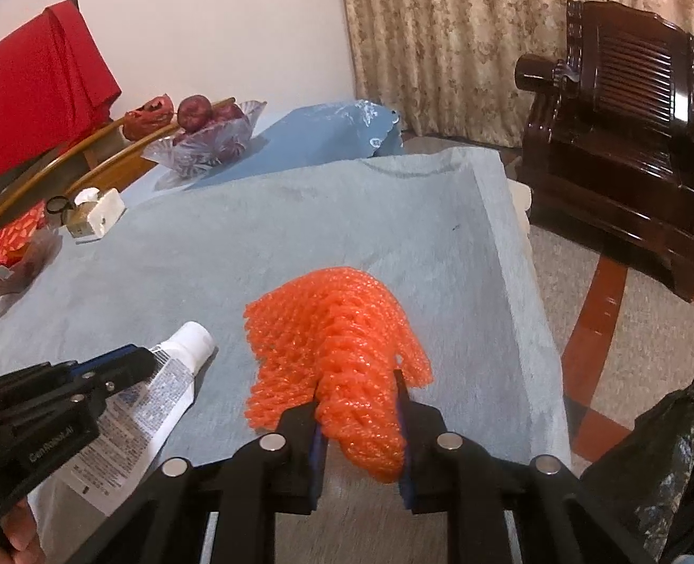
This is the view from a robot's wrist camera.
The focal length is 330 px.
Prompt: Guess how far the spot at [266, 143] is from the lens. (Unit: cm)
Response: 61

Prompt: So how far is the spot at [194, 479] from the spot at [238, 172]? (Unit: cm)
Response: 52

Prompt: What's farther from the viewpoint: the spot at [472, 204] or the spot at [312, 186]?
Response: spot at [312, 186]

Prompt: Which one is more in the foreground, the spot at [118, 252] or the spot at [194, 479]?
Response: spot at [194, 479]

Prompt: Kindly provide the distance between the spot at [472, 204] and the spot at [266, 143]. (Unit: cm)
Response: 51

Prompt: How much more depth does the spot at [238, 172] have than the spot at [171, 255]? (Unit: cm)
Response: 18

